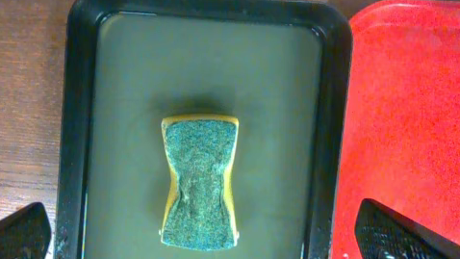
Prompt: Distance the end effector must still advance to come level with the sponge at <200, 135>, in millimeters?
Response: Roughly 117 mm.

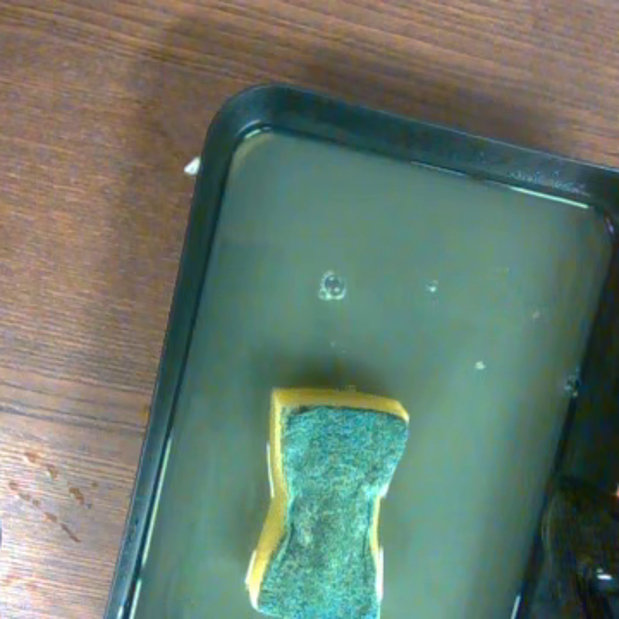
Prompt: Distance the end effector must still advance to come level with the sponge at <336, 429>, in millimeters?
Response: Roughly 110 mm.

